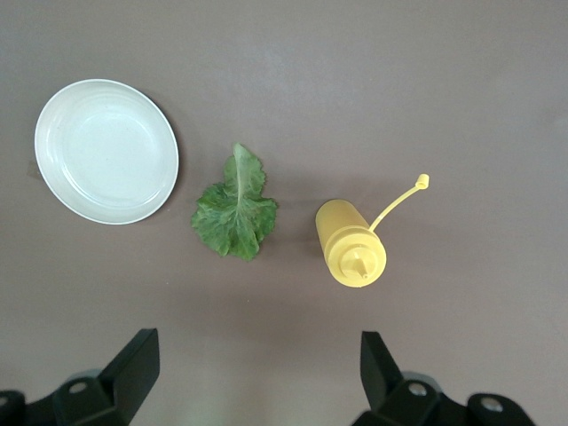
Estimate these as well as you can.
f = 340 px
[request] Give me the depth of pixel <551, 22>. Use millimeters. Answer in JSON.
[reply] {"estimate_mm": 444}
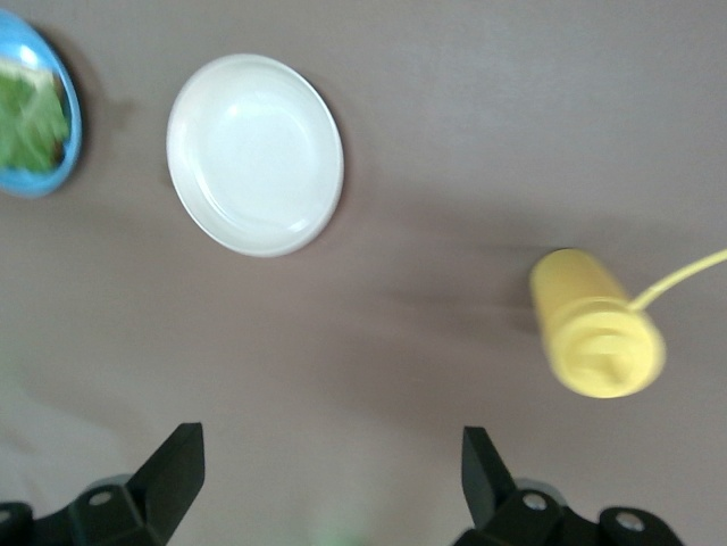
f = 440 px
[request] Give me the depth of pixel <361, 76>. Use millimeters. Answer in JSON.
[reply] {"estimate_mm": 420}
